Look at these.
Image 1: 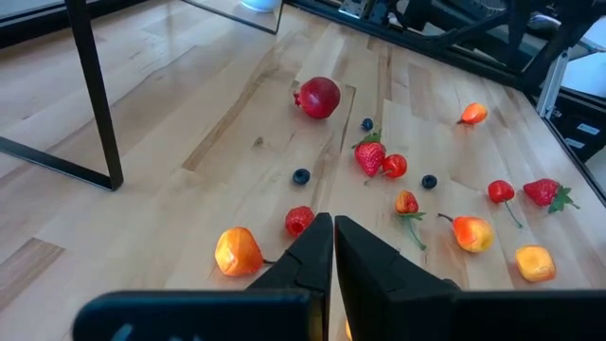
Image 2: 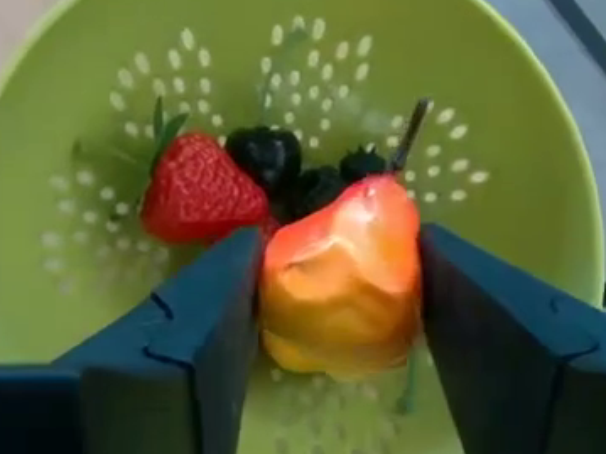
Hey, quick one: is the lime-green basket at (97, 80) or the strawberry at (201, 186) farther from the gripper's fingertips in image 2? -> lime-green basket
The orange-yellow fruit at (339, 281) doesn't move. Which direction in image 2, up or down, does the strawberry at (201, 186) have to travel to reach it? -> down
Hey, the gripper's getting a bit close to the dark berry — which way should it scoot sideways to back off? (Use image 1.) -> right
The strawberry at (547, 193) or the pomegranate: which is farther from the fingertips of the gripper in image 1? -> strawberry
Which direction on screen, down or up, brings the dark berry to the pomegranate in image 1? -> up
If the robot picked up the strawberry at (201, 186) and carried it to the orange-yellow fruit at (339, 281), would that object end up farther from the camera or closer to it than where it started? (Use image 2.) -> closer
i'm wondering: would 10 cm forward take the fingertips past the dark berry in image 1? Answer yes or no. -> No
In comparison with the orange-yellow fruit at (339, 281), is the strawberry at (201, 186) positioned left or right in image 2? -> left
